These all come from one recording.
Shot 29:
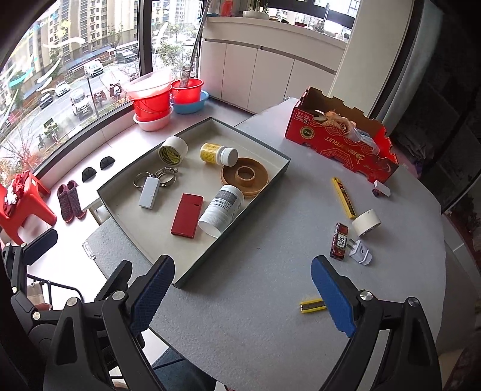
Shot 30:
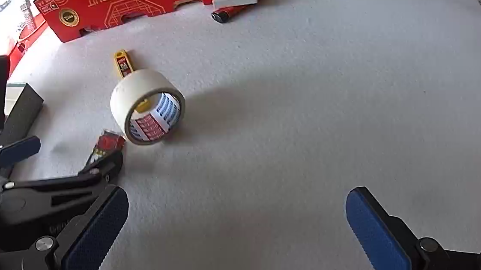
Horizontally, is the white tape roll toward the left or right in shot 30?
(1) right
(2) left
(2)
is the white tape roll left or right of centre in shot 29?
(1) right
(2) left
(1)
